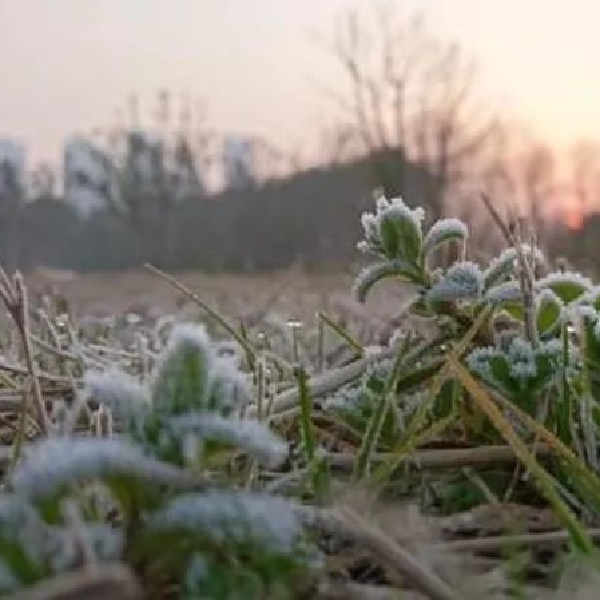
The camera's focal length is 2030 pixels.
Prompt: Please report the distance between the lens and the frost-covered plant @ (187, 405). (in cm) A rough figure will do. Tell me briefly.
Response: Maybe 26 centimetres.

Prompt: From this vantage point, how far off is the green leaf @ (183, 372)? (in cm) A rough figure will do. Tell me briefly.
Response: 26 centimetres from the camera.

